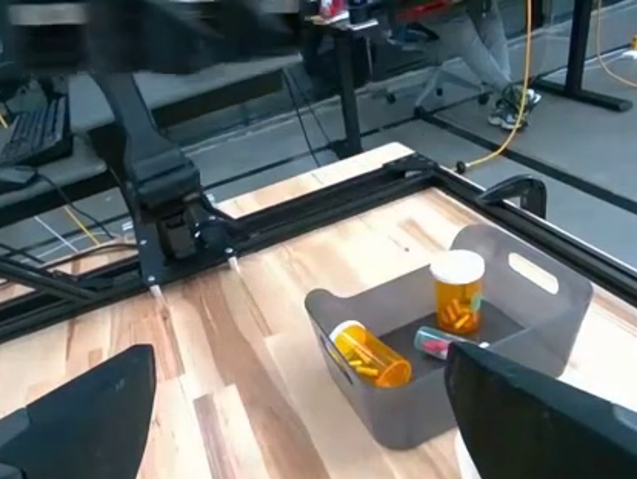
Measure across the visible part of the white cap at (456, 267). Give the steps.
True size ≈ 4.6 cm
Endpoints: (430, 267), (483, 267)
Size in pixels = 483 - 430 = 53 px
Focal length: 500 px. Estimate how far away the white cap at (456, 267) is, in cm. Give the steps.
Depth = focal length · true size / size in pixels = 500 · 4.6 / 53 = 43.4 cm
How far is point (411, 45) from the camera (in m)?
3.144
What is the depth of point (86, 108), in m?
1.008
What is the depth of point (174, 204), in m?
0.619
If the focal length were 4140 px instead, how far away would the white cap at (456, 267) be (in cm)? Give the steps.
Depth = focal length · true size / size in pixels = 4140 · 4.6 / 53 = 359.3 cm
